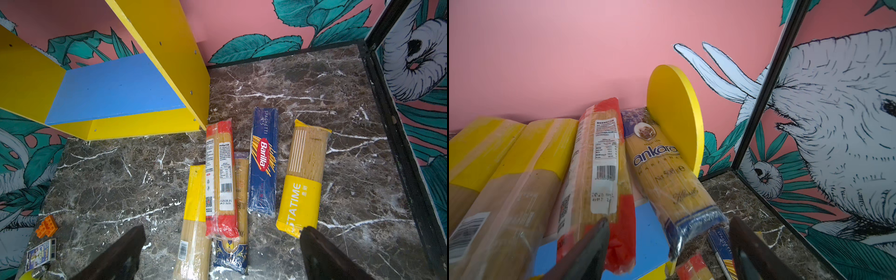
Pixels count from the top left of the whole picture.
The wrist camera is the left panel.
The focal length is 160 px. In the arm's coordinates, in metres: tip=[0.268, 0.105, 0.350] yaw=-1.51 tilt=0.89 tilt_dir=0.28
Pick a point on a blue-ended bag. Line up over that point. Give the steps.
Blue-ended bag: pixel (232, 254)
Going straight down, the gripper lands at: (255, 219)
Offset right in the picture: about -0.056 m
Offset up in the picture: about -0.068 m
Picture right, in the arm's axes = (cos(yaw), sin(yaw)) = (cos(-1.51), sin(-1.51)) = (0.061, -0.998)
Picture up, in the arm's axes = (-sin(yaw), cos(yaw)) = (0.998, 0.061)
Move = offset right * picture right + offset up * picture up = -0.056 * (0.061, -0.998) + (-0.068) * (0.998, 0.061) = (-0.071, 0.052) m
Target = tip + move = (0.268, 0.105) + (-0.071, 0.052) = (0.197, 0.157) m
Distance to move = sqrt((-0.071)^2 + 0.052^2) = 0.088 m
Lined up before moving (within 0.02 m)? 0.088 >= 0.02, so no
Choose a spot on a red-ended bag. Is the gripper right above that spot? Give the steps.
Red-ended bag: pixel (220, 179)
Going straight down, the gripper lands at: (255, 219)
Offset right in the picture: about -0.077 m
Offset up in the picture: about 0.088 m
Picture right, in the arm's axes = (cos(yaw), sin(yaw)) = (cos(-1.51), sin(-1.51)) = (0.061, -0.998)
Picture up, in the arm's axes = (-sin(yaw), cos(yaw)) = (0.998, 0.061)
Move = offset right * picture right + offset up * picture up = -0.077 * (0.061, -0.998) + 0.088 * (0.998, 0.061) = (0.083, 0.082) m
Target = tip + move = (0.268, 0.105) + (0.083, 0.082) = (0.351, 0.187) m
Distance to move = sqrt(0.083^2 + 0.082^2) = 0.117 m
Lined up (within 0.02 m)? 0.117 >= 0.02, so no
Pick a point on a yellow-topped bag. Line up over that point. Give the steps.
Yellow-topped bag: pixel (193, 218)
Going straight down, the gripper lands at: (255, 219)
Offset right in the picture: about -0.155 m
Offset up in the picture: about 0.002 m
Picture right, in the arm's axes = (cos(yaw), sin(yaw)) = (cos(-1.51), sin(-1.51)) = (0.061, -0.998)
Picture up, in the arm's axes = (-sin(yaw), cos(yaw)) = (0.998, 0.061)
Move = offset right * picture right + offset up * picture up = -0.155 * (0.061, -0.998) + 0.002 * (0.998, 0.061) = (-0.007, 0.155) m
Target = tip + move = (0.268, 0.105) + (-0.007, 0.155) = (0.261, 0.260) m
Distance to move = sqrt((-0.007)^2 + 0.155^2) = 0.155 m
Lined up before moving (within 0.02 m)? 0.155 >= 0.02, so no
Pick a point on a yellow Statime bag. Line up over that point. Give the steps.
Yellow Statime bag: pixel (302, 179)
Going straight down, the gripper lands at: (255, 219)
Offset right in the picture: about 0.119 m
Offset up in the picture: about 0.082 m
Picture right, in the arm's axes = (cos(yaw), sin(yaw)) = (cos(-1.51), sin(-1.51)) = (0.061, -0.998)
Picture up, in the arm's axes = (-sin(yaw), cos(yaw)) = (0.998, 0.061)
Move = offset right * picture right + offset up * picture up = 0.119 * (0.061, -0.998) + 0.082 * (0.998, 0.061) = (0.089, -0.114) m
Target = tip + move = (0.268, 0.105) + (0.089, -0.114) = (0.357, -0.009) m
Distance to move = sqrt(0.089^2 + (-0.114)^2) = 0.145 m
Lined up before moving (within 0.02 m)? 0.145 >= 0.02, so no
